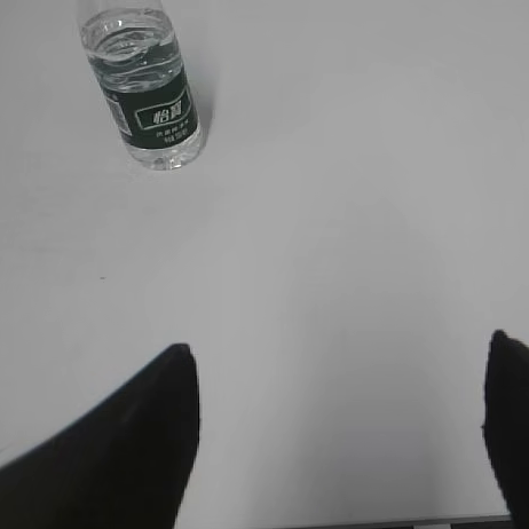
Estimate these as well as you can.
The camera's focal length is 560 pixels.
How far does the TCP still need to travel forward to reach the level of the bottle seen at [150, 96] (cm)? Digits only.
30.0
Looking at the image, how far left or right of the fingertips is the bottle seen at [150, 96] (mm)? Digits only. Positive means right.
-126
